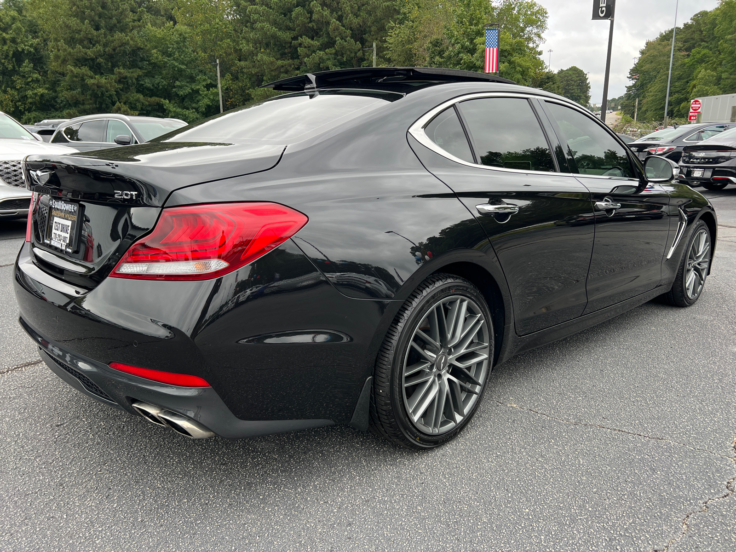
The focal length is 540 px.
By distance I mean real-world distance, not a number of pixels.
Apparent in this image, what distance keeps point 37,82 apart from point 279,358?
59722mm

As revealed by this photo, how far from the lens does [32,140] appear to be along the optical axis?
24.7ft

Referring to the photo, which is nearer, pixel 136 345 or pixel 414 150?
pixel 136 345

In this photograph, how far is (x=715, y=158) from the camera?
39.6 feet

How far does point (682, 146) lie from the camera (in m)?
13.8

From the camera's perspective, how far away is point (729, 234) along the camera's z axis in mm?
7867

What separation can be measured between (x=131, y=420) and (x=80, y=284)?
916mm

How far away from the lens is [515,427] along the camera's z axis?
2.57 m

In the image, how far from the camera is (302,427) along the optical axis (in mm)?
1964

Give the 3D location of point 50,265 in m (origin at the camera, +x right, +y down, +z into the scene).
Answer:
(-1.22, -0.04, 2.10)

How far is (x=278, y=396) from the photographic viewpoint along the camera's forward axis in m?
1.87

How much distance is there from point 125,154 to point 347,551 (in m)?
1.61

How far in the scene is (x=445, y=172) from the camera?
2312 mm

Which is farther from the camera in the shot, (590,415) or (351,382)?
(590,415)

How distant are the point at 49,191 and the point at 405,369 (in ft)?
5.09

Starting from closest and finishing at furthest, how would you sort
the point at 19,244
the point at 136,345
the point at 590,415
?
1. the point at 136,345
2. the point at 590,415
3. the point at 19,244

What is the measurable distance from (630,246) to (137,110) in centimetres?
5446

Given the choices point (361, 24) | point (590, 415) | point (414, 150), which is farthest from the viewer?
point (361, 24)

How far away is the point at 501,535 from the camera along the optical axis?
1864mm

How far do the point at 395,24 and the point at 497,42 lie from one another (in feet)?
101

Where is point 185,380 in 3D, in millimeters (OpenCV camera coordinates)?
(-578, 330, 1727)

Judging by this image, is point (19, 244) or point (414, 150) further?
point (19, 244)

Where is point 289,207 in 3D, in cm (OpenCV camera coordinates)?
(-26, -23, 180)
